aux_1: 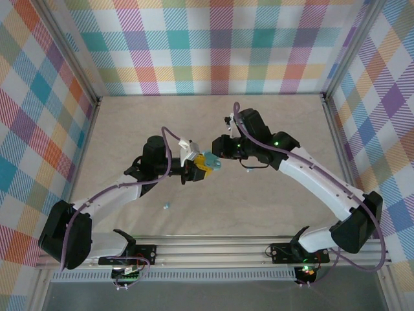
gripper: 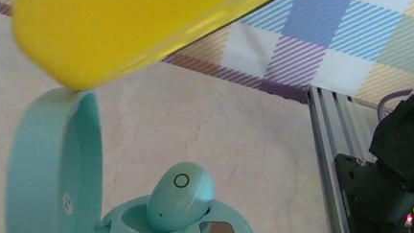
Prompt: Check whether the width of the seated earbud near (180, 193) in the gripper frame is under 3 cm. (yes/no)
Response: yes

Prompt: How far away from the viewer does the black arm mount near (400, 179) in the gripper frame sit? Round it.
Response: 40 cm from the camera.

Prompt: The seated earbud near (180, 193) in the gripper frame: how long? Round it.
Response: My estimate is 2 cm.

